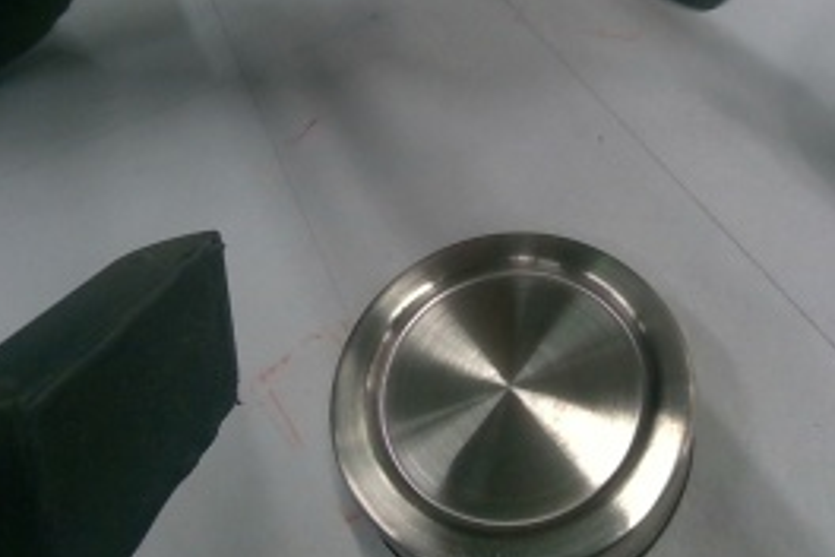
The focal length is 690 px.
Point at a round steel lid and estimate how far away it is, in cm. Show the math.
Location: (513, 413)
Opposite edges: (333, 413), (691, 413)
Size in the image = 691 − 333 = 358 px
Physical size ≈ 6.9 cm
Distance = focal length × physical size ÷ size in the image = 690 × 6.9 ÷ 358 = 13.3 cm
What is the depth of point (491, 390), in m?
0.14
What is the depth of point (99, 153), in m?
0.22
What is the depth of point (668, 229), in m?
0.17
